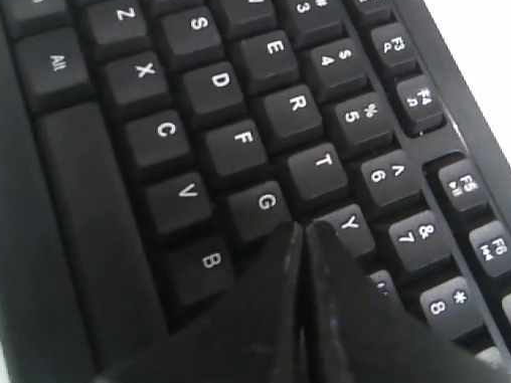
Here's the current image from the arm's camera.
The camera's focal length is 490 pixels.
In the plane at right angles to the fingers, the tool must move to align with the key at (50, 59) by 6.9 centimetres left and 4.8 centimetres up.
The sideways correction needed to align the end effector with the black keyboard at (195, 86) is 3.0 centimetres left.
The fingertips would draw even with the black keyboard at (195, 86) after a forward move of 3.6 centimetres.
Only counting the approach direction, the key at (50, 59) is forward of the fingertip plane by 3.7 centimetres.
